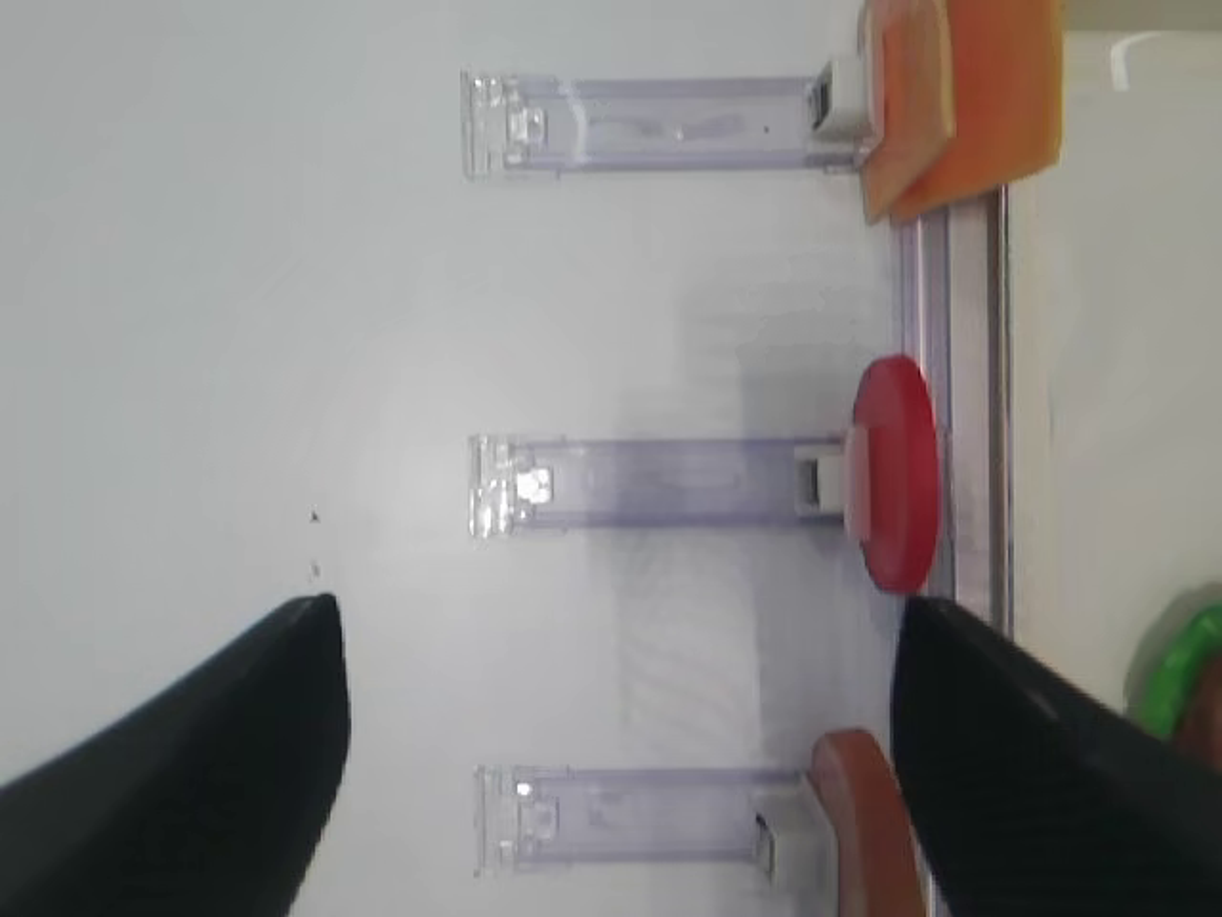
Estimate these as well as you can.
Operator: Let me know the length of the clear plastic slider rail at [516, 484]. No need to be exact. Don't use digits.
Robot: Fifteen centimetres
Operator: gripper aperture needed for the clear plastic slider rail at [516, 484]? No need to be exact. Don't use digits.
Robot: Three centimetres
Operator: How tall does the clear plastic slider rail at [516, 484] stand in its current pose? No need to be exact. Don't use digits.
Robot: Four centimetres
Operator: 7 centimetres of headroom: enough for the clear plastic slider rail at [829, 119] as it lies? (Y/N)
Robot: Y
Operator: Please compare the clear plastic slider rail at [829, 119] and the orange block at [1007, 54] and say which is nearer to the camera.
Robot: The orange block
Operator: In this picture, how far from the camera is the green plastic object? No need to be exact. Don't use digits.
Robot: Thirty-four centimetres
